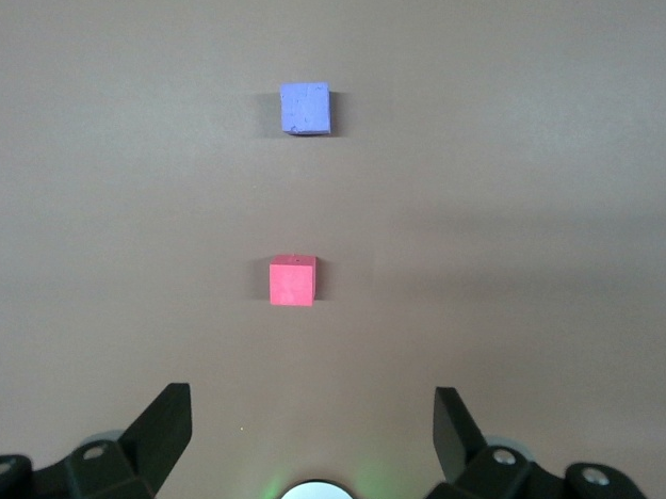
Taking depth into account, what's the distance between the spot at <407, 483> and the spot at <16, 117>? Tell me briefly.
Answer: approx 84.1 centimetres
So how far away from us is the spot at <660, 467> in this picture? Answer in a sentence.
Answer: The depth is 68.3 centimetres.
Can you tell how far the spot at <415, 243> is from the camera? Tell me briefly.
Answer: Looks like 62.0 centimetres.
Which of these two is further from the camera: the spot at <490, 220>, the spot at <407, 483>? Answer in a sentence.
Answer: I think the spot at <407, 483>.
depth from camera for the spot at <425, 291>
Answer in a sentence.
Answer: That's 63.5 centimetres.
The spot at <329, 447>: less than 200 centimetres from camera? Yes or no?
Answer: yes
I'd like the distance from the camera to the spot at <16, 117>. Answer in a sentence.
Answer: The depth is 60.0 centimetres.
